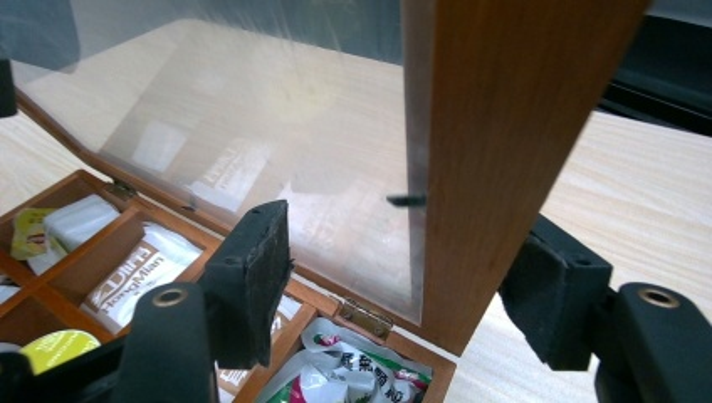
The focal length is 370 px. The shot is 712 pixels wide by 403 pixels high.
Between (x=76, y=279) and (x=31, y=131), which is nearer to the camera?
(x=76, y=279)

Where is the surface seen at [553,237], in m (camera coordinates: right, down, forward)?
(0.042, 0.007, 0.076)

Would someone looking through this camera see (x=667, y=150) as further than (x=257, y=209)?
Yes

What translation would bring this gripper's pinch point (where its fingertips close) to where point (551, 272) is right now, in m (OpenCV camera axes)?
(0.030, 0.006, -0.041)

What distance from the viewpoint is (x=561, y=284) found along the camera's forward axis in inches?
2.70

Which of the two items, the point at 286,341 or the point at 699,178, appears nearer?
the point at 286,341

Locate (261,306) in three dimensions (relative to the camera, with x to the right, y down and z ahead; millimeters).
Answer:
(-19, 22, 76)

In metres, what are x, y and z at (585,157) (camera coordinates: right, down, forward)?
(0.197, -0.039, 0.309)

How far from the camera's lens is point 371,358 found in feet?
0.497

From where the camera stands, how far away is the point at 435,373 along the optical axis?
0.467ft

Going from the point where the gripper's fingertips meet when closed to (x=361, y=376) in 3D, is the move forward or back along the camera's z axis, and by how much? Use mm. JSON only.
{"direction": "forward", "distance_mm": 37}

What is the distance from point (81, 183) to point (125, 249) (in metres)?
0.065

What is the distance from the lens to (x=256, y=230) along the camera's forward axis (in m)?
0.081

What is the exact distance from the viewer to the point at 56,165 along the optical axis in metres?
0.328

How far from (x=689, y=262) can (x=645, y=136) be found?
0.142 meters

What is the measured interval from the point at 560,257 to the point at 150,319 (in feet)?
0.242

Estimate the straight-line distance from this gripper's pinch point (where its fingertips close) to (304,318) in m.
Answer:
0.071

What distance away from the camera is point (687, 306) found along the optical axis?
61 mm

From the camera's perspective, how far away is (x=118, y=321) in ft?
0.591

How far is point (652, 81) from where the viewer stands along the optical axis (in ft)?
2.479

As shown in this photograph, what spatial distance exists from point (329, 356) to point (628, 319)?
122mm

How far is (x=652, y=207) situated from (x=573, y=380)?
16.0 centimetres

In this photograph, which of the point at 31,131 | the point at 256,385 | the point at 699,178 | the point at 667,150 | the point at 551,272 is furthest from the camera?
the point at 31,131

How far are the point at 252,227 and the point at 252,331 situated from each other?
23mm

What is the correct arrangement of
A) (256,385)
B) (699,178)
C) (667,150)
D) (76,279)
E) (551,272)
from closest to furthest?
(551,272) → (256,385) → (76,279) → (699,178) → (667,150)

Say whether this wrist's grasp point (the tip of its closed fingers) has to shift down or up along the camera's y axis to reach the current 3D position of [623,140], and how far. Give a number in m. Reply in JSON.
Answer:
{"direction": "up", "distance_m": 0.064}

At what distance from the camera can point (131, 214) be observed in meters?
0.209
